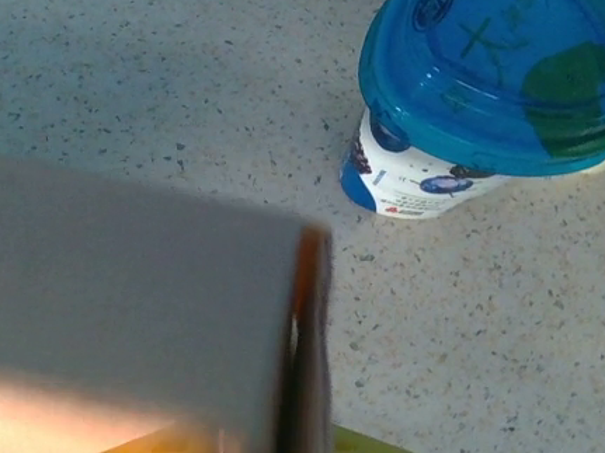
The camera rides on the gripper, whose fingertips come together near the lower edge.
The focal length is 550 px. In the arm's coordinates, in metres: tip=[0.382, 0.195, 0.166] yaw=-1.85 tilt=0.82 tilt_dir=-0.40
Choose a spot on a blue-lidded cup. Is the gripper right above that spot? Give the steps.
Blue-lidded cup: pixel (501, 69)
Where the gripper would land: (203, 445)
Offset right in the picture: about 0.092 m
Offset up in the picture: about 0.120 m
Picture right, in the arm's axes = (cos(yaw), sin(yaw)) = (cos(-1.85), sin(-1.85)) = (-0.276, -0.961)
Picture up, in the arm's axes = (-sin(yaw), cos(yaw)) = (0.961, -0.276)
Move = offset right * picture right + offset up * picture up = 0.092 * (-0.276, -0.961) + 0.120 * (0.961, -0.276) = (0.090, -0.122) m
Goal = tip + move = (0.382, 0.195) + (0.090, -0.122) = (0.472, 0.073) m
Length of the move = sqrt(0.090^2 + (-0.122)^2) = 0.152 m
Lined up (within 0.02 m)? 0.152 >= 0.02, so no
